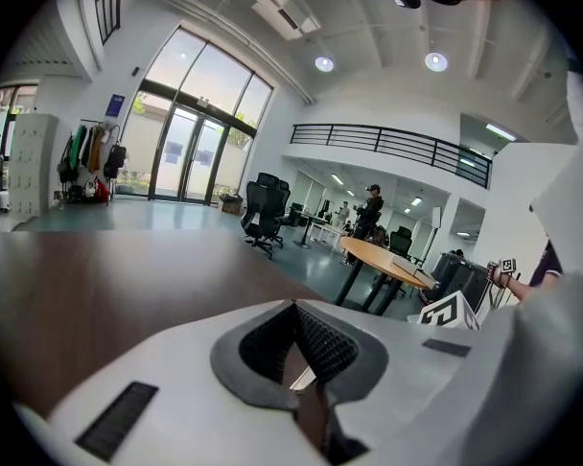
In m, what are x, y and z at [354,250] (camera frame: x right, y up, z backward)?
(0.488, -0.140, -1.067)

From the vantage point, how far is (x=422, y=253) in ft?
17.500

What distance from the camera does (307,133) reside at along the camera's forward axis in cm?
434.9

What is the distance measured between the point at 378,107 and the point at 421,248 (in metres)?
6.129

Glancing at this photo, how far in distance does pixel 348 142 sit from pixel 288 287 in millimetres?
4566

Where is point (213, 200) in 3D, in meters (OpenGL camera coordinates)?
(-2.378, 0.968, -4.025)

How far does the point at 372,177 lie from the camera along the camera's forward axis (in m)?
3.947

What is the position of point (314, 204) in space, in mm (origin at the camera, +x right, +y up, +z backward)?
(1073, 1351, -6736)

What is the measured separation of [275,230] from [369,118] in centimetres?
420.2

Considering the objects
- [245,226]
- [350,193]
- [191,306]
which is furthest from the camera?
[350,193]

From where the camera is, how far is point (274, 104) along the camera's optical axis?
12.017 feet

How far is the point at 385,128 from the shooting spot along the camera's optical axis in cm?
291.8

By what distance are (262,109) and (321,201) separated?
4637mm

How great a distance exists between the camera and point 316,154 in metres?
4.095

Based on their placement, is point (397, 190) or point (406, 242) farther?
point (397, 190)

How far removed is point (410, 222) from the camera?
564.9cm

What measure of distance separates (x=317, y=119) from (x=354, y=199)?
3.655 meters

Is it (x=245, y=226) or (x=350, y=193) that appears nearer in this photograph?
(x=245, y=226)

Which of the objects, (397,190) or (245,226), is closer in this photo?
(245,226)

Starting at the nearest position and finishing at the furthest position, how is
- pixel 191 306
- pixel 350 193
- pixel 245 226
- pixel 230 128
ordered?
pixel 191 306 → pixel 245 226 → pixel 230 128 → pixel 350 193

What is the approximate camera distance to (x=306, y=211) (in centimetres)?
365.5

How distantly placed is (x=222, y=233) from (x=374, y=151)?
418.3 centimetres

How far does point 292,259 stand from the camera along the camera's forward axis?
243.8cm
